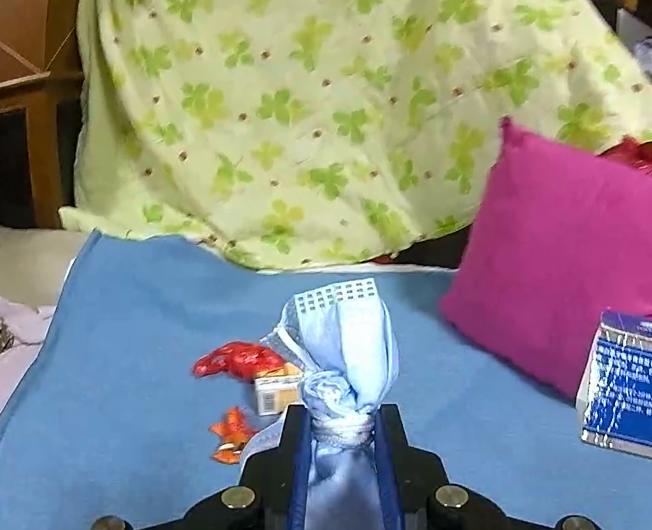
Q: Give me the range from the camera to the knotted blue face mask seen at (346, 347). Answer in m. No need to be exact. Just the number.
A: 0.12
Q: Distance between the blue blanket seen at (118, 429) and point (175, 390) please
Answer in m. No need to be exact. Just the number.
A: 0.10
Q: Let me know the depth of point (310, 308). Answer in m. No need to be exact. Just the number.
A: 0.13
